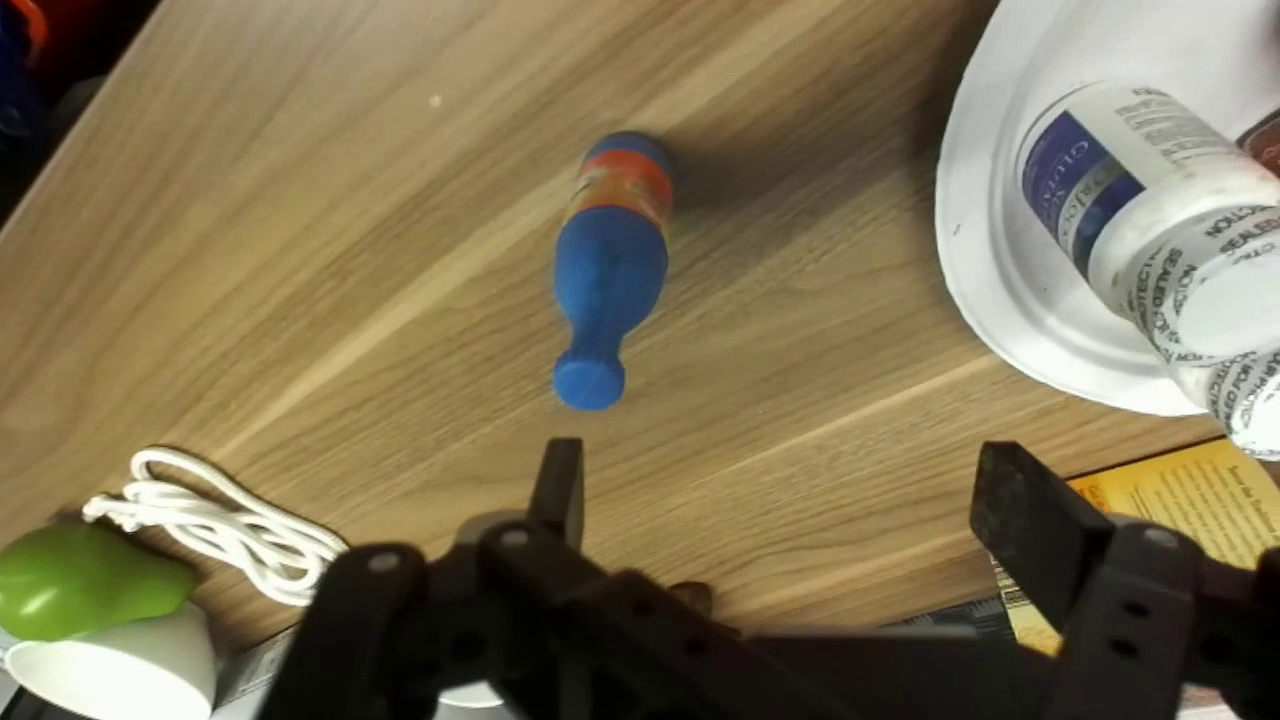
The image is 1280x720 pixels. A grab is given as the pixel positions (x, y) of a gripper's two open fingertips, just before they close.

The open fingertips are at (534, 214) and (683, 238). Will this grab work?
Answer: No

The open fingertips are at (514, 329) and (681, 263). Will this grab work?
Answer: Yes

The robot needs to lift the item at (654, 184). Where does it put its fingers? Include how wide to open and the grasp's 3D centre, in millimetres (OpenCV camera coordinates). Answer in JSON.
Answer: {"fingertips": [[530, 335], [673, 269]], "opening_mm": 47, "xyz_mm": [-12, -16, 196]}

